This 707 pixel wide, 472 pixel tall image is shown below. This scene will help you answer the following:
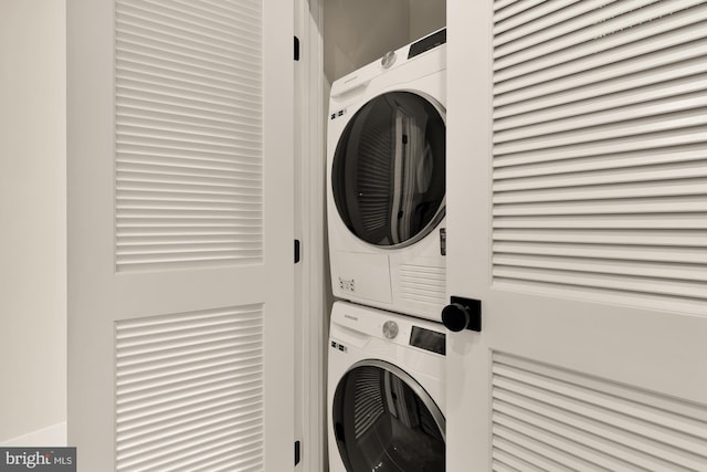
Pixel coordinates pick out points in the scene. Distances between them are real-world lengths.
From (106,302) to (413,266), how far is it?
85cm

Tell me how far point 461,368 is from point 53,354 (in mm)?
1959

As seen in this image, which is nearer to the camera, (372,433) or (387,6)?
(372,433)

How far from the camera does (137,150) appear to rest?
3.52 feet

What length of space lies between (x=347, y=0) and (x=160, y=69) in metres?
0.88

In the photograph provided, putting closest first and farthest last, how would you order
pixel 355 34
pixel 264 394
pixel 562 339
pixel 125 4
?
1. pixel 562 339
2. pixel 125 4
3. pixel 264 394
4. pixel 355 34

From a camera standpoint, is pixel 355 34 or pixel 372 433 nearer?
pixel 372 433

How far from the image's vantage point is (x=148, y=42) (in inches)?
42.7

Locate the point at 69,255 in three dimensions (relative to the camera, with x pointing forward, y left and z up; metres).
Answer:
(0.98, 0.74, -0.05)

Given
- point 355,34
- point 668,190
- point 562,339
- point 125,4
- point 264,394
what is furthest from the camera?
point 355,34

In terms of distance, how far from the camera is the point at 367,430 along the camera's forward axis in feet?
4.09

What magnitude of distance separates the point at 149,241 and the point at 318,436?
967 mm

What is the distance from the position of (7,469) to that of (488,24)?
214 cm

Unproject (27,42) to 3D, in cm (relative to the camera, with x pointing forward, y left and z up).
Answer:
(171, 148, 88)

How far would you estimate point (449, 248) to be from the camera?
91 cm

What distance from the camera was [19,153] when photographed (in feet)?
5.54

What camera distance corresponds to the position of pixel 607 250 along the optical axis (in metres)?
0.65

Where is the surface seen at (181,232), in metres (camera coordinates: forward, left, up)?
(1.15, 0.52, 0.01)

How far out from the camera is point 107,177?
1.02 metres

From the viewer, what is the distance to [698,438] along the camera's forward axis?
0.56m

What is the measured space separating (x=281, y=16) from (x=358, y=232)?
798 millimetres

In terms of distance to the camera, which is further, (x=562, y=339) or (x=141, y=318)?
(x=141, y=318)

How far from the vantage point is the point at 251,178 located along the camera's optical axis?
1271mm
